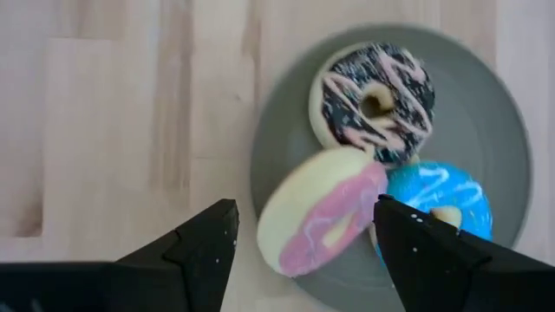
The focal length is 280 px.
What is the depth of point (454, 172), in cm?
17.2
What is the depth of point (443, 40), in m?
0.213
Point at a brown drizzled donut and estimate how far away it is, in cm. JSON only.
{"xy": [373, 99], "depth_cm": 17.4}
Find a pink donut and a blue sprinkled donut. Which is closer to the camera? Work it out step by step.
Pink donut: pixel (321, 220), depth ≈ 14.0 cm
Blue sprinkled donut: pixel (438, 208), depth ≈ 16.7 cm
Comparison: 14.0 < 16.7
Closer: pink donut
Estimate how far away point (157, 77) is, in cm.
19.2
